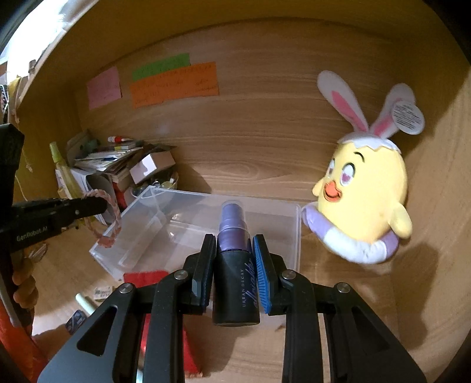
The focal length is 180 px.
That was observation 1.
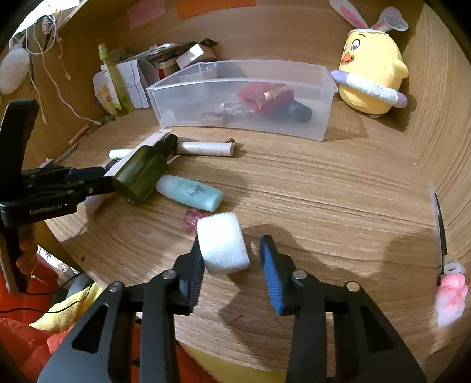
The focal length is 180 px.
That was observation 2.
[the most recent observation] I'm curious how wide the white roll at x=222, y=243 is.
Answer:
2.6 cm.
